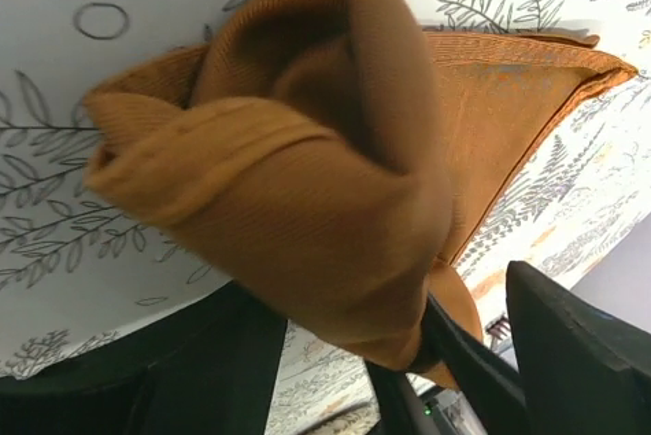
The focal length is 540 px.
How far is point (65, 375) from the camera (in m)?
0.068
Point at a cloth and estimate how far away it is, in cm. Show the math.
Pixel: (326, 163)
Edge pixels: (244, 284), (406, 7)
Size in pixels = sqrt((406 - 244)^2 + (284 - 7)^2) = 321 px
Actual size: about 5.2 cm
Depth = focal length * actual size / size in pixels = 540 * 5.2 / 321 = 8.7 cm
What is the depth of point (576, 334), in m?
0.091
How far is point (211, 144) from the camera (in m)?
0.073
